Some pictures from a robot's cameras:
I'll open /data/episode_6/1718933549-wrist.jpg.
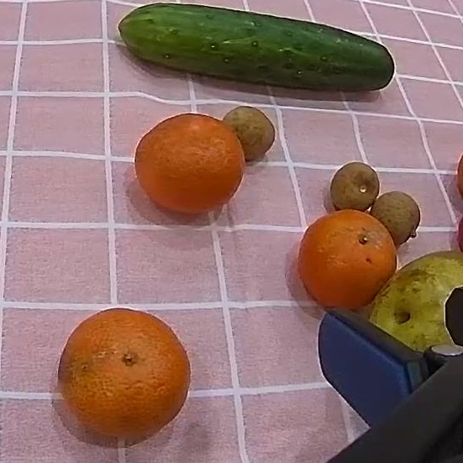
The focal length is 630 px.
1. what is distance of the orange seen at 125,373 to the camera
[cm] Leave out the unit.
20.1
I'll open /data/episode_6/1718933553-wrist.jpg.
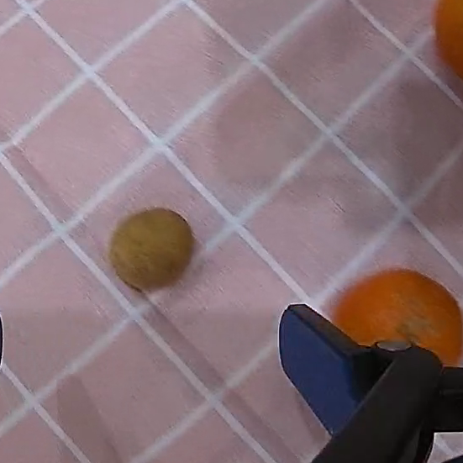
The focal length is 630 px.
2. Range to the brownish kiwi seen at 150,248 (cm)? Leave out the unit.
19.0
